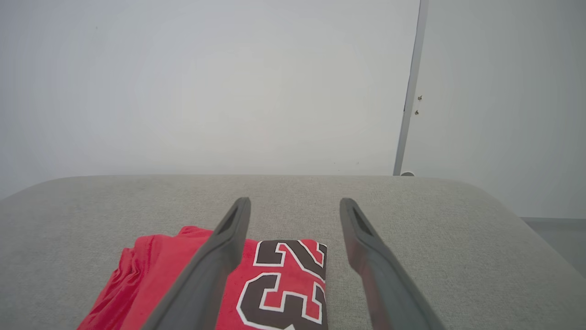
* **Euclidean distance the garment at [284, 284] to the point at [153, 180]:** 418 millimeters
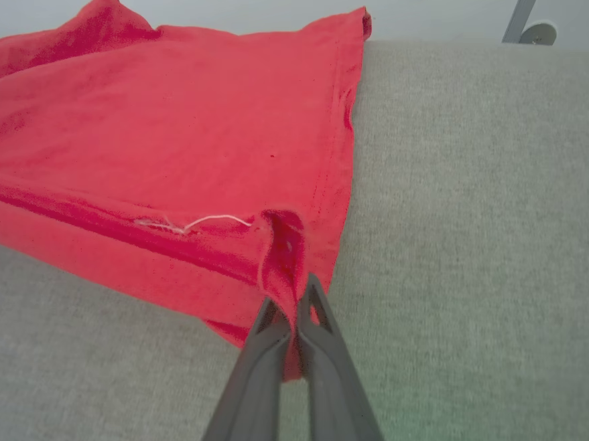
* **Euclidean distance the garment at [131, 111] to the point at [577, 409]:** 282 millimeters
